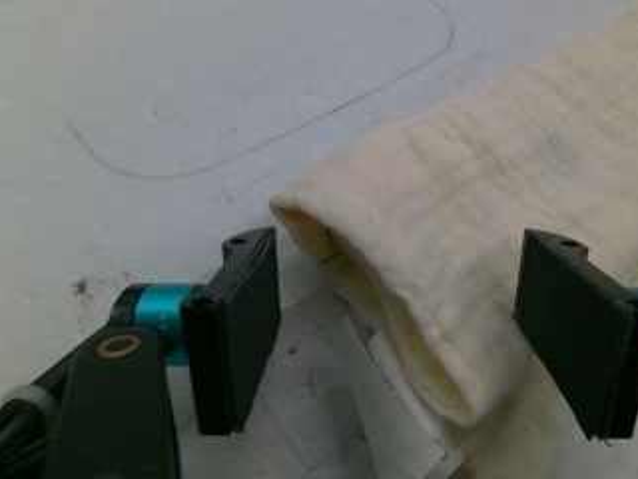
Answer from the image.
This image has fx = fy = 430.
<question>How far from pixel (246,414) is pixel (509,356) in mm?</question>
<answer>Around 50mm.</answer>
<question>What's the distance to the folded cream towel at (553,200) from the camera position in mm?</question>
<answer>Around 99mm.</answer>
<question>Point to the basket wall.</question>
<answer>Not in this picture.</answer>
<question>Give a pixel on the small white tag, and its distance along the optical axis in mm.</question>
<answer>(395,420), 81mm</answer>
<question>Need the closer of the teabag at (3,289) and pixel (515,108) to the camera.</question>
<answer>No teabag in this image.</answer>
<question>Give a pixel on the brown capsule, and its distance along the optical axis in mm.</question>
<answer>No brown capsule in view.</answer>
